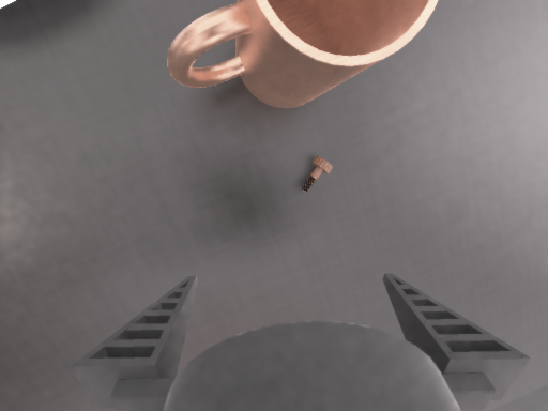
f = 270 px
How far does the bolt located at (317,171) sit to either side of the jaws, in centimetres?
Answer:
2.5 cm right to line up with the bolt located at (317,171).
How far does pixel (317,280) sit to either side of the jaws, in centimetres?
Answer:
2.9 cm right to line up with pixel (317,280).
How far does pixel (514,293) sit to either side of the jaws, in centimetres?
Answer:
22.3 cm right to line up with pixel (514,293).
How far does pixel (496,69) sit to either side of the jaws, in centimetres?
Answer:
16.6 cm right to line up with pixel (496,69).
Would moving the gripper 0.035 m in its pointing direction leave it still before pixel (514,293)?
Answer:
yes
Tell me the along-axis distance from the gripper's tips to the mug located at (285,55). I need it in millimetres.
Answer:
13 mm from the fingertips.
